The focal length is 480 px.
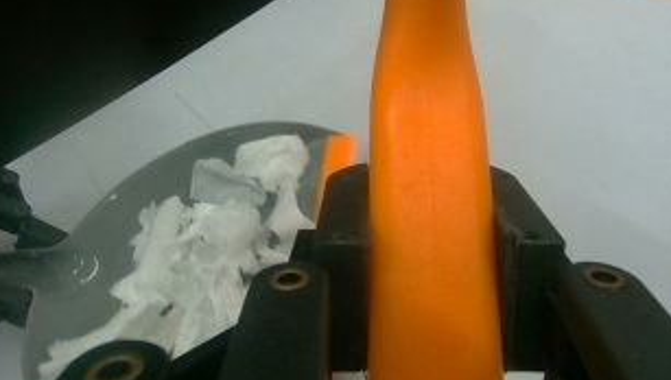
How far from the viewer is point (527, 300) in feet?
0.25

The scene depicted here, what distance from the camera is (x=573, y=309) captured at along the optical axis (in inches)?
2.55

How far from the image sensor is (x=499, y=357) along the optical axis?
0.258ft

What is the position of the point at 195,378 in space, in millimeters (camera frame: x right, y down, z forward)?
(-19, 26, 66)

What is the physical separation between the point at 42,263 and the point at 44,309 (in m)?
0.03

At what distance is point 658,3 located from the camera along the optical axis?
12.40 inches

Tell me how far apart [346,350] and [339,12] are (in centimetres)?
39.6

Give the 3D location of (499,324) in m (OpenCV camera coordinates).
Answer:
(0.028, 0.023, 0.080)

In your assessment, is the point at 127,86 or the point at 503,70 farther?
the point at 127,86

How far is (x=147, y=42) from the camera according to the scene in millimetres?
466

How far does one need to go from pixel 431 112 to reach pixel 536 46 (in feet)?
0.92

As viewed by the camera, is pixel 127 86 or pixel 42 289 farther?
pixel 127 86

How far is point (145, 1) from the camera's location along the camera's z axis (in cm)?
44.8

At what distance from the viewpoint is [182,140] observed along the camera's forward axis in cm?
37.6

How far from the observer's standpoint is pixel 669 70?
0.28 meters

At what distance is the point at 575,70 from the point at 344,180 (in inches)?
10.24

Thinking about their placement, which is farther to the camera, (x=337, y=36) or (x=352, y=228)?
(x=337, y=36)
